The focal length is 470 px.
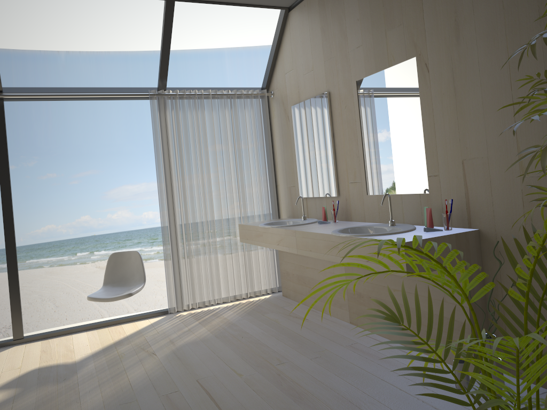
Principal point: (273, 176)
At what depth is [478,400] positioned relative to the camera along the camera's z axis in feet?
3.75

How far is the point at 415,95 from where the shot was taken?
9.85 feet

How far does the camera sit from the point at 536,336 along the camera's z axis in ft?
2.58

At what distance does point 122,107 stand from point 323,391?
13.0 metres

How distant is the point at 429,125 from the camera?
9.53 ft

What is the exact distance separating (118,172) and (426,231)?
12646 mm

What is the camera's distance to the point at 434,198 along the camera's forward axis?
9.58 feet

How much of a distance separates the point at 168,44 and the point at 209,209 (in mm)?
1577

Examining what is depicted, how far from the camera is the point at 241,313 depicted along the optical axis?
4.23 meters

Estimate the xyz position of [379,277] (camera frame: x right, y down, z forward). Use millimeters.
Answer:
(730, 697, 3270)

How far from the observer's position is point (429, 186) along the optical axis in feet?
9.67

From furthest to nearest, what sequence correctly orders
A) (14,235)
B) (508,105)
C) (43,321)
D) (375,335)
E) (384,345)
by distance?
(43,321), (14,235), (375,335), (384,345), (508,105)

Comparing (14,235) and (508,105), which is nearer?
(508,105)

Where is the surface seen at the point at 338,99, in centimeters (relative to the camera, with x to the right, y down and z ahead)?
(52, -62, 379)

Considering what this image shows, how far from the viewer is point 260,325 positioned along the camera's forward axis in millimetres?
3826

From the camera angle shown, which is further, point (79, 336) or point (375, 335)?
point (79, 336)

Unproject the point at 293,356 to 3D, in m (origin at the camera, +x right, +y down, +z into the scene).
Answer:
(0.13, 1.17, 3.08)

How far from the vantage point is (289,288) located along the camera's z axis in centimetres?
459

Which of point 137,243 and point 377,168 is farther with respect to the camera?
point 137,243

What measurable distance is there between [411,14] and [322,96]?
3.76 ft

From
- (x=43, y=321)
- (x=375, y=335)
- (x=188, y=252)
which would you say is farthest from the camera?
(x=43, y=321)

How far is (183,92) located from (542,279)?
3.35m

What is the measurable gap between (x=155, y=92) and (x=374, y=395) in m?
3.17
